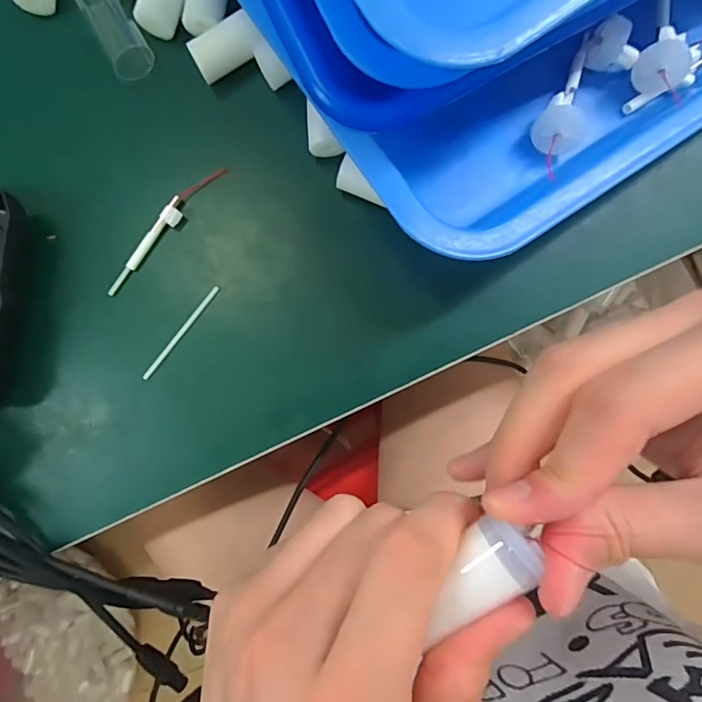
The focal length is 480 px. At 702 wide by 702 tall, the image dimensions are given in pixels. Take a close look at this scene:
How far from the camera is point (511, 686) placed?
8.84 inches

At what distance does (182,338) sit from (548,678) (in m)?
0.236

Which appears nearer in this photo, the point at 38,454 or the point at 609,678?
the point at 609,678

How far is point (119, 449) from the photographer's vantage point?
0.793 feet

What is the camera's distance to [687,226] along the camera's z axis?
0.241 metres

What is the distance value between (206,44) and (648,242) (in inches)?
9.13

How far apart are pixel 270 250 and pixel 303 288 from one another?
2.6 centimetres

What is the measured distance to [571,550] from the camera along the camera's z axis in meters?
0.119

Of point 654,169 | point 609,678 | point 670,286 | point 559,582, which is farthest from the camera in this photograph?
point 670,286

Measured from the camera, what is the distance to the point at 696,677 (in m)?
0.191

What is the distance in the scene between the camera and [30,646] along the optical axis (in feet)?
2.804

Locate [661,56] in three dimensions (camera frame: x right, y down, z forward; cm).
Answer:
(13.0, -12.5, 21.6)

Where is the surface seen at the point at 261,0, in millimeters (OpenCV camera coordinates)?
(-36, -136, 187)

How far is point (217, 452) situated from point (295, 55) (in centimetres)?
18.3

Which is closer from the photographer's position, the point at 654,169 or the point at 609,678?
the point at 609,678

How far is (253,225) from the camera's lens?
0.815 ft

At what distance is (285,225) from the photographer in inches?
9.81

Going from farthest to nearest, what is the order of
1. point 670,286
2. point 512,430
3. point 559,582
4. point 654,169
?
point 670,286 → point 654,169 → point 512,430 → point 559,582

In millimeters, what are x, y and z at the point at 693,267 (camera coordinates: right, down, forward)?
(639, -157, 957)

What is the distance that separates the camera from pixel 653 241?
0.790 feet

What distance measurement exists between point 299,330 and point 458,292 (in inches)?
3.26

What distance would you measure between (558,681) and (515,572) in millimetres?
146

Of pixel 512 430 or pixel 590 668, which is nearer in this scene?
pixel 512 430
